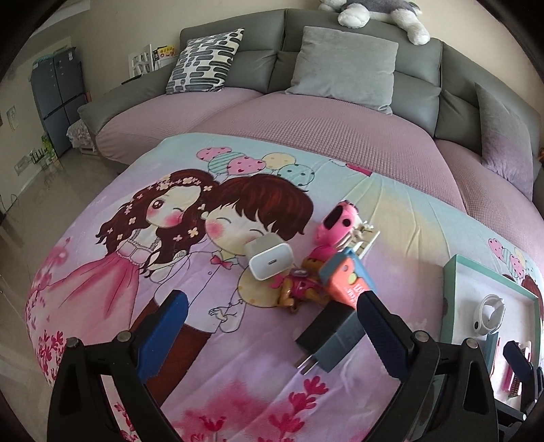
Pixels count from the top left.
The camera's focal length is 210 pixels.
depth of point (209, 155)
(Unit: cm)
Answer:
35.9 cm
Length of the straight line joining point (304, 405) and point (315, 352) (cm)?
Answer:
6.1 cm
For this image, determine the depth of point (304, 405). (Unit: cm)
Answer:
13.6 cm
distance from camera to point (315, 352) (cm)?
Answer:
13.8 cm
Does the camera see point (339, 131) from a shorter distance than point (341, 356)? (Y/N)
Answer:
N
